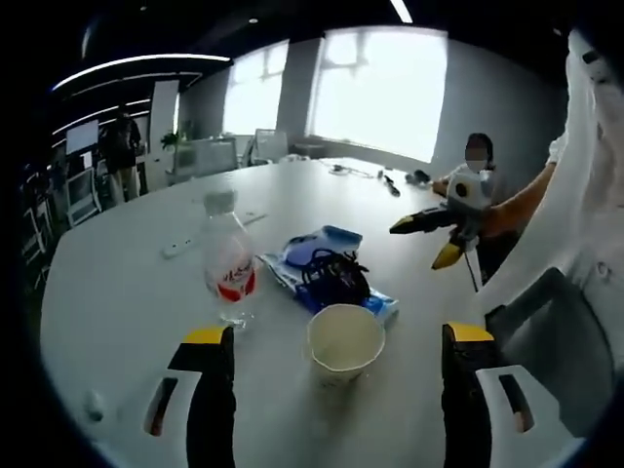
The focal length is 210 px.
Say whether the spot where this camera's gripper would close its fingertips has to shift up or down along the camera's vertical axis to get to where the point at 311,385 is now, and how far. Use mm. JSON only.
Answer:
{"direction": "down", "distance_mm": 107}

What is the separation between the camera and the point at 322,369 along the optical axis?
139 millimetres

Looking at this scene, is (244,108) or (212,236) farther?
(244,108)

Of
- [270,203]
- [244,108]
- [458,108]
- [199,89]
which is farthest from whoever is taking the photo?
[199,89]

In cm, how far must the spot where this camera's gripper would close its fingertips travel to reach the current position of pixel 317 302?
15.9

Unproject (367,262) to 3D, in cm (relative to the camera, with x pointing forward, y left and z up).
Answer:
(40.8, -7.0, -4.4)

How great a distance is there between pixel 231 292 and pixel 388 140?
2.515 m

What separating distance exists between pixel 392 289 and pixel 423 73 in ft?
8.326

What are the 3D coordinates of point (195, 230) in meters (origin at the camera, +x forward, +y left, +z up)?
(0.423, 0.330, 0.024)

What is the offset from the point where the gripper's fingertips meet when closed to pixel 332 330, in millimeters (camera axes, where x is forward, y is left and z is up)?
(70, -4, -39)

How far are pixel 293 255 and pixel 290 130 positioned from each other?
2.886m

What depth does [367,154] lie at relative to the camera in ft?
7.805

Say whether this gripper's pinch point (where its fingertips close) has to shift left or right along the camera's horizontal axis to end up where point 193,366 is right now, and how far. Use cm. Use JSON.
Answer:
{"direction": "left", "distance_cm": 5.4}

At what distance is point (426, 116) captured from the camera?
183.0 centimetres

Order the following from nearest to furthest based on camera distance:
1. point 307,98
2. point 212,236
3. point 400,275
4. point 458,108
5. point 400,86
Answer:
point 212,236, point 400,275, point 458,108, point 400,86, point 307,98

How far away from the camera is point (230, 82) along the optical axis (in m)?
2.976

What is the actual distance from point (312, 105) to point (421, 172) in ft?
6.577

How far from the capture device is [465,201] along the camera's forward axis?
0.279 m

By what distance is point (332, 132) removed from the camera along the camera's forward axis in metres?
2.537

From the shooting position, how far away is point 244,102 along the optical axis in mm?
3035

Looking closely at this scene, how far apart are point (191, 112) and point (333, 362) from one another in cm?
635.2

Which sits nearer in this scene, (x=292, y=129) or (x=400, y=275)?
(x=400, y=275)

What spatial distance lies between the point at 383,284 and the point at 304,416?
0.256 metres

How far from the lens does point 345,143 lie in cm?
246.6

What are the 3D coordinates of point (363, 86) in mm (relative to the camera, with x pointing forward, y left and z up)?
(2061, -394, 1943)

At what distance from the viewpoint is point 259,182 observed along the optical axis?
0.818 metres

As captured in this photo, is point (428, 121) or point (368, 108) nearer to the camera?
point (428, 121)
